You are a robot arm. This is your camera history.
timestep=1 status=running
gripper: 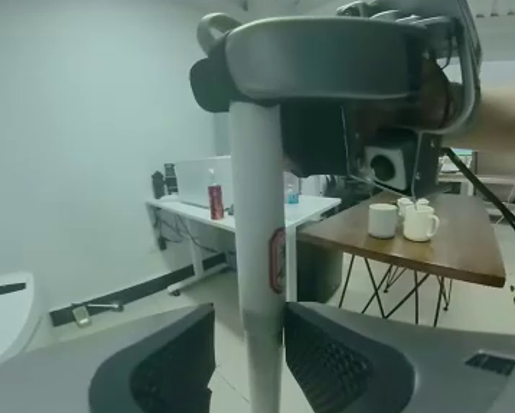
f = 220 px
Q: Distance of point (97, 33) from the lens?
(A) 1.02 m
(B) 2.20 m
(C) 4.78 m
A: A
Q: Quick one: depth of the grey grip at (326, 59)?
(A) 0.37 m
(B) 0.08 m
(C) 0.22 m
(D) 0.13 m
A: B
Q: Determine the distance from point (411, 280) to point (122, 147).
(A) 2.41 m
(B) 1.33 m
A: A
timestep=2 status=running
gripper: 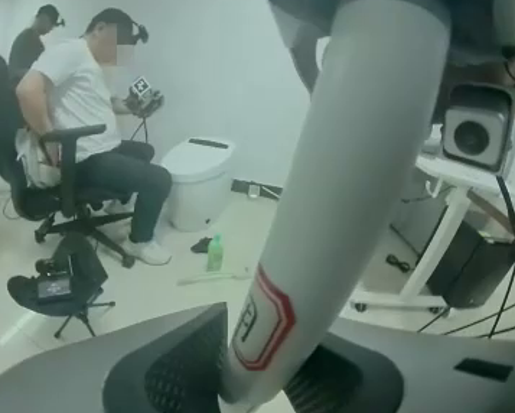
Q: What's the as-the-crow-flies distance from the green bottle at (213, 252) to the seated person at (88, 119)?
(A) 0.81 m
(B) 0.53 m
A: A
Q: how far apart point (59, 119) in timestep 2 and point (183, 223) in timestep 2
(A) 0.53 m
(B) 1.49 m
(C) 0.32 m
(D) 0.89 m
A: D
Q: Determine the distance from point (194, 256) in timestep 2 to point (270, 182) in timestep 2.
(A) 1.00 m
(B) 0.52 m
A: A
